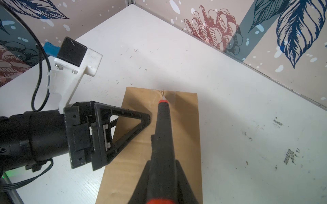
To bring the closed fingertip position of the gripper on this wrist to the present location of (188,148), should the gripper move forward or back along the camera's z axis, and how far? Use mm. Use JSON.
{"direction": "forward", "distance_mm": 72}

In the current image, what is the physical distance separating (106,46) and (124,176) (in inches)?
18.55

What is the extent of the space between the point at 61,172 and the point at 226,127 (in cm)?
46.0

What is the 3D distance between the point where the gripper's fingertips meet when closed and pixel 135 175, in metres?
0.078

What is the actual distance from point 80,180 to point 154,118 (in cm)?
26.5

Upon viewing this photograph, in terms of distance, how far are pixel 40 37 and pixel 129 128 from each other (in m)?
0.563

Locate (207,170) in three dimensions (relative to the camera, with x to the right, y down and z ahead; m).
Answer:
(0.116, 0.171, 0.299)

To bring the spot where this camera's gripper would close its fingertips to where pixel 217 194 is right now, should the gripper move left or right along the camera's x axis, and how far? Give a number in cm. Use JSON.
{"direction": "right", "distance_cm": 13.2}

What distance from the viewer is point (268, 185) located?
0.951 feet

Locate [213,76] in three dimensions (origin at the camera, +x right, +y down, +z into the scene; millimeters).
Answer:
(187, -83, 423)

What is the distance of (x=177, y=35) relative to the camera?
0.507 metres

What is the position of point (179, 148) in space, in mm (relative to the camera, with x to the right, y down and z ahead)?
(23, 65, 166)

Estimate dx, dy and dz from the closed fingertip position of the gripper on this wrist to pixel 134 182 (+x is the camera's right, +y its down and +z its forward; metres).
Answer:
(-0.036, 0.049, 0.053)

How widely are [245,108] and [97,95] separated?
0.484 m

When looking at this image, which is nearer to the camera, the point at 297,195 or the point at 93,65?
the point at 93,65

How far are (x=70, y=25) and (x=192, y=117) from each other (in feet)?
2.070

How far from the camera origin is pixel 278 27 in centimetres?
35.6

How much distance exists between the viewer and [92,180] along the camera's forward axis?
282 mm

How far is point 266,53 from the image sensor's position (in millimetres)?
416

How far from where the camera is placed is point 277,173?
0.989ft

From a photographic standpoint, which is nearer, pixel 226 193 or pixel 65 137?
pixel 65 137

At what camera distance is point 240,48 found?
0.457m

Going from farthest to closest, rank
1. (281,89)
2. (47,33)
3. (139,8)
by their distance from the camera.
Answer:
(139,8) → (47,33) → (281,89)

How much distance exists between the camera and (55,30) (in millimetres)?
461

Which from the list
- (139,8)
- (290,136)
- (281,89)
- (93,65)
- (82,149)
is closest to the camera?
(82,149)

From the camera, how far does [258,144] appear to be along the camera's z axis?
32.9 centimetres

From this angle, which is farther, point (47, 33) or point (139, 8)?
point (139, 8)
